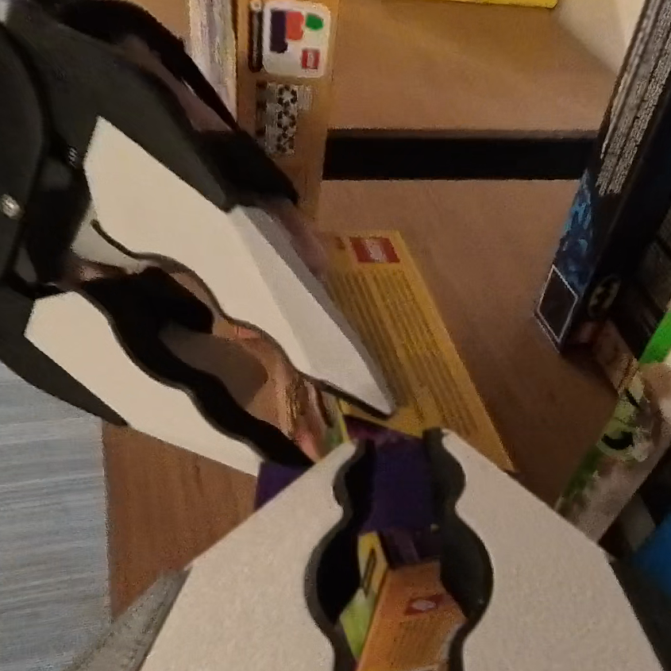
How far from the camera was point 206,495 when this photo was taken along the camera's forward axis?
0.34m

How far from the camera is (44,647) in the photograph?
1386 mm

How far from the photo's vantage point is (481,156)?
2.337ft

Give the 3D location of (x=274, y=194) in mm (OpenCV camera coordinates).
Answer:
(-16, -36, 203)

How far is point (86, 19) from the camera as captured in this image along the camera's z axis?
0.705ft

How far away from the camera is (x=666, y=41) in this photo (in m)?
0.35

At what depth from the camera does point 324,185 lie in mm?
590

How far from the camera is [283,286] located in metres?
0.17

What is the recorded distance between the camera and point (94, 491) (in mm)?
1727

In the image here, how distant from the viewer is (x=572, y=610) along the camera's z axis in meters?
0.08

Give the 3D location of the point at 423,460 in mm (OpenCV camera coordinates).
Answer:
(22, 32, 151)
